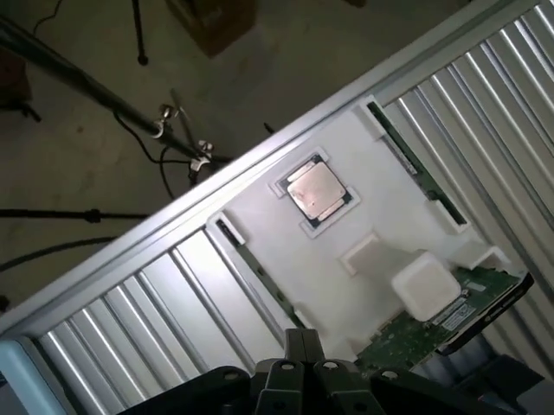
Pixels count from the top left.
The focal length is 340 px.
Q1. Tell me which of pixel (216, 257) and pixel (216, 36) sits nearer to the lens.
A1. pixel (216, 257)

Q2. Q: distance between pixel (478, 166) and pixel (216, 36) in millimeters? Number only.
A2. 1014

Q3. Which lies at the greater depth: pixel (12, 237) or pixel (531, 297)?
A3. pixel (12, 237)

